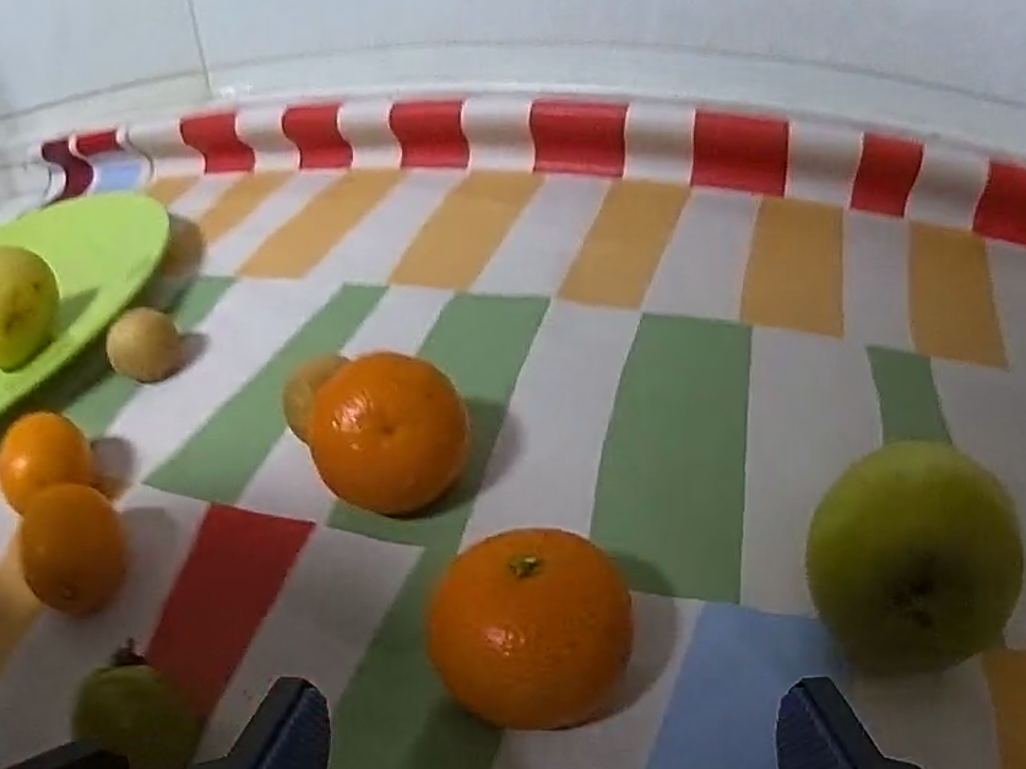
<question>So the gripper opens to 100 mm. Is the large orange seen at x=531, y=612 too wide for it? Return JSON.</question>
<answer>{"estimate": false}</answer>
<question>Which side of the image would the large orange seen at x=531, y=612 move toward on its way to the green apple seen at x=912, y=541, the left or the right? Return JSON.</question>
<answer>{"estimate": "right"}</answer>
